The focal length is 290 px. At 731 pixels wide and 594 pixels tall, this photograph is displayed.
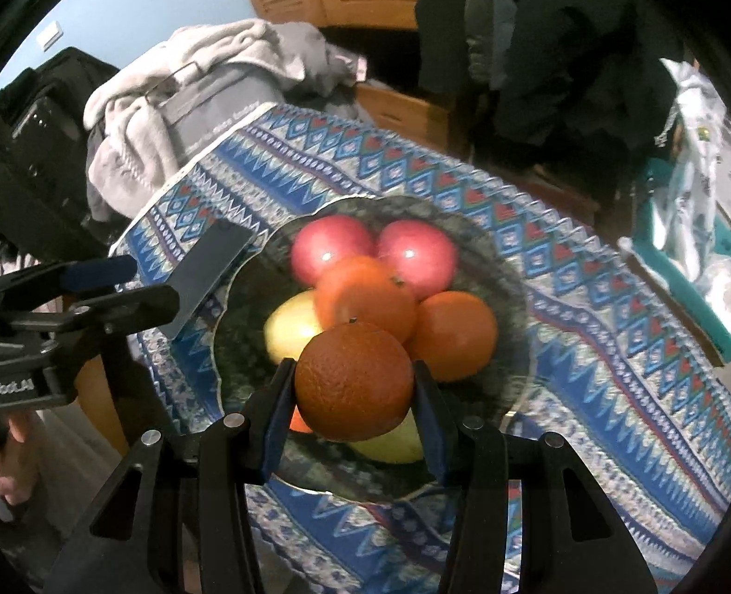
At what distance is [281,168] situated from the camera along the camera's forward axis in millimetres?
343

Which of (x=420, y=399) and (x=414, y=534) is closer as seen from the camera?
(x=420, y=399)

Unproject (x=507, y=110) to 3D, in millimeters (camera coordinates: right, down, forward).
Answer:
(225, -288, 337)

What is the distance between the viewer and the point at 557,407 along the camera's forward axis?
6.46 inches

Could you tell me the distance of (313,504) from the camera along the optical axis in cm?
17.6

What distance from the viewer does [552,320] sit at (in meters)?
0.20

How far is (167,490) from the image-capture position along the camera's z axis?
49 mm

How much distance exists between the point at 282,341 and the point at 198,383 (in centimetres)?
11.4

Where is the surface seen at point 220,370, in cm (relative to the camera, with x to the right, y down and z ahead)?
(-11.2, 5.7, 19.6)

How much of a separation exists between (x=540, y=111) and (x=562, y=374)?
0.38m

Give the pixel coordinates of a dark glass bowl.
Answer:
(513, 279)

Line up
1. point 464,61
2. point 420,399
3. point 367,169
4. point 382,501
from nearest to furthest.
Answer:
point 420,399 → point 382,501 → point 367,169 → point 464,61

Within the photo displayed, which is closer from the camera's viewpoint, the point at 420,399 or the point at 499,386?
the point at 420,399

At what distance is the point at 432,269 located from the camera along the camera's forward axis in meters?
0.19

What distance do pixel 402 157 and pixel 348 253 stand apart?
16.7 centimetres

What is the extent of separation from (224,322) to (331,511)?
0.17 m

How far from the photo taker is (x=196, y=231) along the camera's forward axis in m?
0.32

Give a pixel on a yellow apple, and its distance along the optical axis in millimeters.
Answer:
[292, 327], 193 millimeters

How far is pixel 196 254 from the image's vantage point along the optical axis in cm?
29.9
